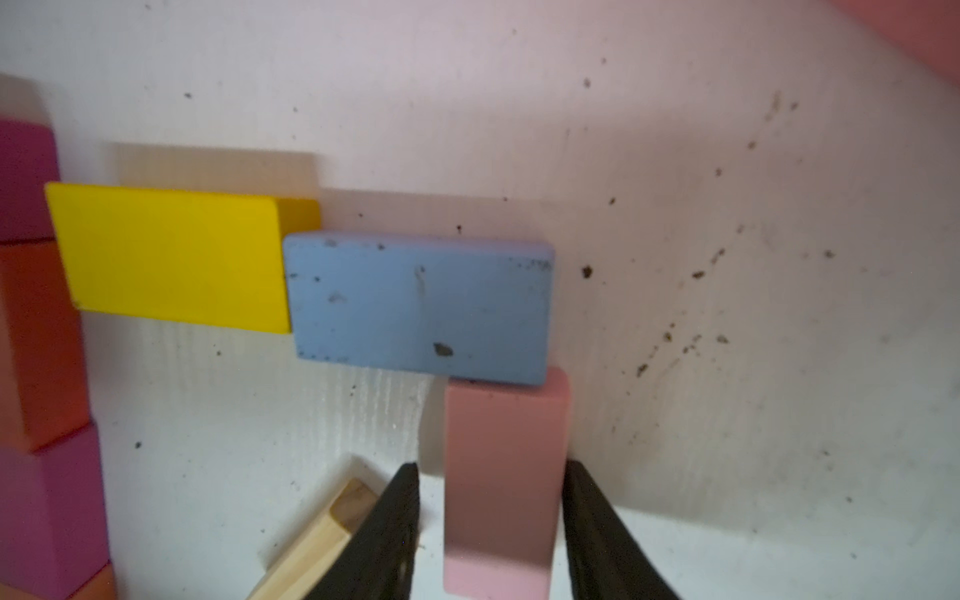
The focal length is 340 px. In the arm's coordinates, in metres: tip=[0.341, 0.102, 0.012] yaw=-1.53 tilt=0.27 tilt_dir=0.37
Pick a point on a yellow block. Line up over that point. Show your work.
Yellow block: pixel (171, 256)
Going straight down, the gripper lands at: (487, 487)
Offset right in the image ≈ -0.076 m
Offset up in the image ≈ 0.060 m
Image right, in the arm's axes = (cos(yaw), sin(yaw)) = (cos(-1.53), sin(-1.53)) = (0.041, -0.999)
Image up, in the arm's axes = (-sin(yaw), cos(yaw)) = (0.999, 0.041)
Move = offset right × image right + offset up × image up = -0.076 × (0.041, -0.999) + 0.060 × (0.999, 0.041) = (0.057, 0.078) m
Goal = tip + move = (0.341, 0.102) + (0.057, 0.078) = (0.398, 0.180) m
Length of the move = √(0.057² + 0.078²) = 0.097 m
Lined up before the move (within 0.02 m)? 0.097 ≥ 0.02, so no
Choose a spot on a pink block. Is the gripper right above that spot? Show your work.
Pink block: pixel (504, 468)
Going straight down, the gripper lands at: (487, 487)
Offset right in the image ≈ 0.005 m
Offset up in the image ≈ 0.014 m
Image right, in the arm's axes = (cos(yaw), sin(yaw)) = (cos(-1.53), sin(-1.53)) = (0.041, -0.999)
Image up, in the arm's axes = (-sin(yaw), cos(yaw)) = (0.999, 0.041)
Move = offset right × image right + offset up × image up = 0.005 × (0.041, -0.999) + 0.014 × (0.999, 0.041) = (0.014, -0.004) m
Goal = tip + move = (0.341, 0.102) + (0.014, -0.004) = (0.355, 0.098) m
Length of the move = √(0.014² + (-0.004)²) = 0.015 m
Lined up (within 0.02 m)? 0.015 < 0.02, so yes
